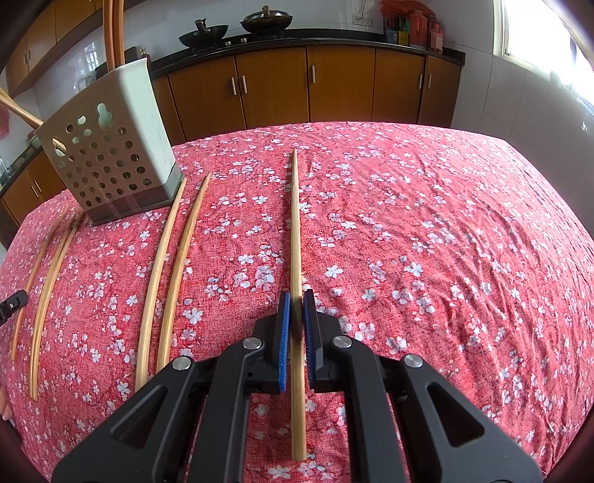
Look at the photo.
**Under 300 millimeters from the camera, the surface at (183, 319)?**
Yes.

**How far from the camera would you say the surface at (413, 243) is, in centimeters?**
~15.3 centimeters.

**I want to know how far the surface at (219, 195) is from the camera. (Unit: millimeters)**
~203 millimeters.

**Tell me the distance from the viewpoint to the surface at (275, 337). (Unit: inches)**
~3.3 inches.

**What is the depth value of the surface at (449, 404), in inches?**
~1.7 inches.

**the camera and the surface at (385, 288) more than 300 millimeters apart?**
No.

